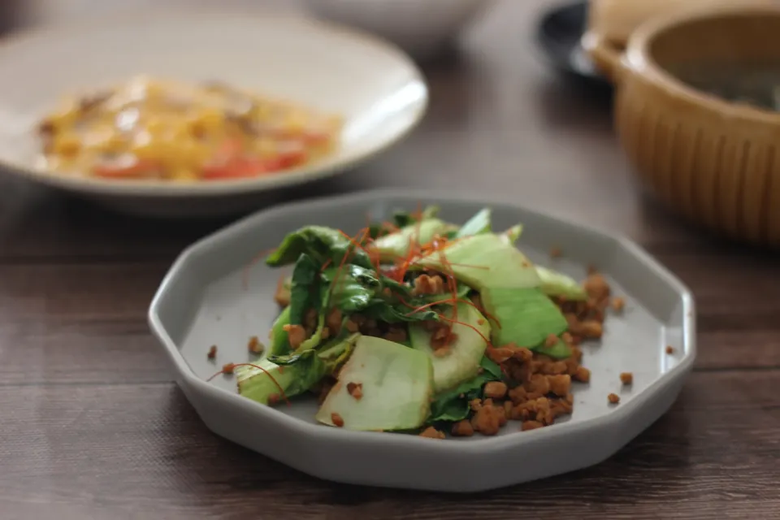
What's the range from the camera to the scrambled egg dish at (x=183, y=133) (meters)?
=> approximately 0.650 meters
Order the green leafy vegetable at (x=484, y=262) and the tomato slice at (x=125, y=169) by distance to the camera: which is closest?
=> the green leafy vegetable
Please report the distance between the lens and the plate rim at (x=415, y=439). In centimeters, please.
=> approximately 45.8 centimeters
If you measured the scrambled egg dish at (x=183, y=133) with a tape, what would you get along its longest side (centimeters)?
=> approximately 15.1 centimeters
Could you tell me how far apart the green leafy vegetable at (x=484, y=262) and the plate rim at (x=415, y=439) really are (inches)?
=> approximately 3.8 inches
